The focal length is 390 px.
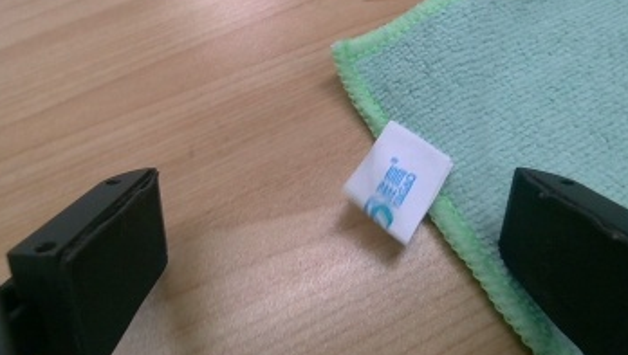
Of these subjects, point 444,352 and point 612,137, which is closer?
point 444,352

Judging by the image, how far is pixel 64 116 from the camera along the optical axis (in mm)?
125

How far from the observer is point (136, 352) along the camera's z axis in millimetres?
91

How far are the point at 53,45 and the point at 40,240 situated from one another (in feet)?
0.360

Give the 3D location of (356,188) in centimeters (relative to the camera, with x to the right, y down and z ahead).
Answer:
(1.1, 0.3, 9.9)

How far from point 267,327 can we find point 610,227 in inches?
2.85

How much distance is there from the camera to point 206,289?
0.098 meters

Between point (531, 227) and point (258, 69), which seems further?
point (258, 69)

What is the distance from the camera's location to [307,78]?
129 mm

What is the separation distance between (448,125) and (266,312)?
7.4cm

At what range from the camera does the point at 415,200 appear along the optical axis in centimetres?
9.7

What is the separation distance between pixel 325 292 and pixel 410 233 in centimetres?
2.6

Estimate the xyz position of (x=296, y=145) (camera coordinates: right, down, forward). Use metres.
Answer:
(-0.005, -0.010, 0.118)

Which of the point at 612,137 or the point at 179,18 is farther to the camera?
the point at 179,18

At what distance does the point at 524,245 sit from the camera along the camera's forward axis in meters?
0.083

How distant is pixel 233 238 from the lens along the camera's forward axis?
0.342 feet

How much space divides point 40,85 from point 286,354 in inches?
4.71

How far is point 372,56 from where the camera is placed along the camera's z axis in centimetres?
12.7

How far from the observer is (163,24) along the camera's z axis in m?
0.143

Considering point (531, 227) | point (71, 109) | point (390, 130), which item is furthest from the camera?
point (71, 109)

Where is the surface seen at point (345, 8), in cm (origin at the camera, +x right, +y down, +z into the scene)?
(1.1, -6.1, 14.4)

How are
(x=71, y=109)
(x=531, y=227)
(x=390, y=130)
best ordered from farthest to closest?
(x=71, y=109)
(x=390, y=130)
(x=531, y=227)

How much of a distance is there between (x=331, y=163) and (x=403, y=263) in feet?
0.115
